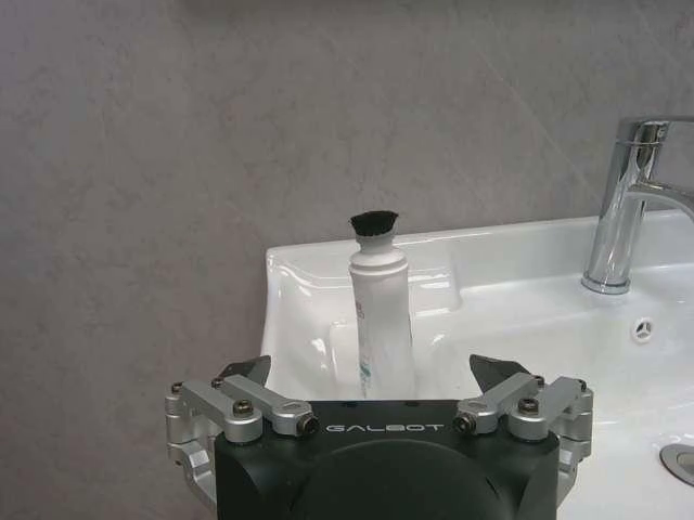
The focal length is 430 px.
Of the point at (555, 56) and the point at (628, 472), the one nearer the lens is the point at (628, 472).
The distance between the camera and the point at (460, 92) comes out to 48 centimetres.
The point at (146, 442) lies at a distance from the point at (413, 151) of about 51 centimetres.
